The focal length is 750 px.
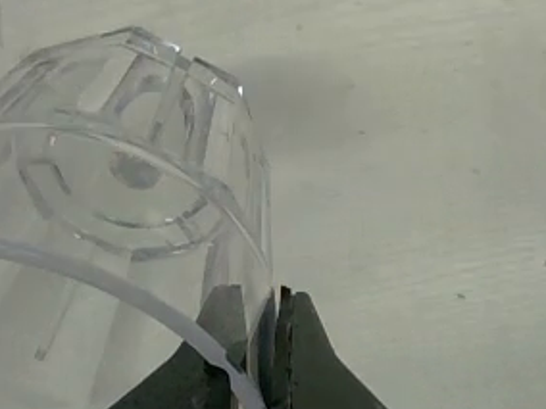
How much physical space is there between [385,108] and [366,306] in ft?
0.250

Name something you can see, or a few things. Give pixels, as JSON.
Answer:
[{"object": "clear glass", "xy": [56, 227]}]

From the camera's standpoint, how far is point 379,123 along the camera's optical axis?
277 mm

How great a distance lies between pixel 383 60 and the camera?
0.895 feet

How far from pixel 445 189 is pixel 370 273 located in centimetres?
4.3

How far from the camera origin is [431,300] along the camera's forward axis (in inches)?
11.33

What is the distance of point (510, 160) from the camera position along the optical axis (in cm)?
27.7

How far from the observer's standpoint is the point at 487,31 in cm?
26.9

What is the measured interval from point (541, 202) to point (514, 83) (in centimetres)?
4.6

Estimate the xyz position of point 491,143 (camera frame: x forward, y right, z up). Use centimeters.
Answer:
(27.6, 8.1, 2.3)

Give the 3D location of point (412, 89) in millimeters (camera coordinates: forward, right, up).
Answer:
(274, 51, 42)

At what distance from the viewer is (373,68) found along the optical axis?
27.4 cm

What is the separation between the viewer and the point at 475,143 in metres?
0.276

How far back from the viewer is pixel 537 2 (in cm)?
26.6
